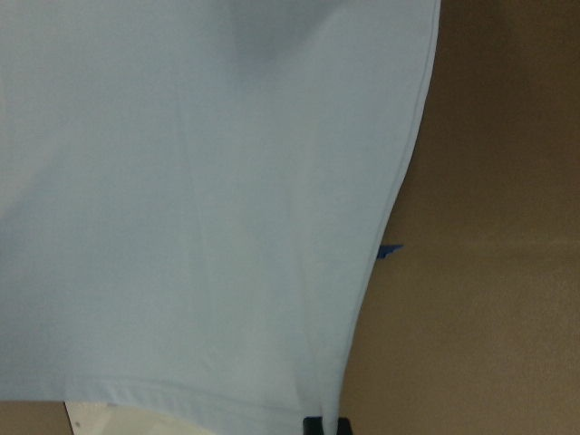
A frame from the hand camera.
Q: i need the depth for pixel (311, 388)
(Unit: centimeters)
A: 27.3 centimeters
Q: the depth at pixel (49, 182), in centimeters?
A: 33.6 centimeters
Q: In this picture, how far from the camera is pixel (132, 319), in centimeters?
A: 32.8 centimeters
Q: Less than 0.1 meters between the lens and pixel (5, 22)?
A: nope
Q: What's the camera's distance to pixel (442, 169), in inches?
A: 10.5 inches
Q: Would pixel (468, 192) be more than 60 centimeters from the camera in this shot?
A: nope
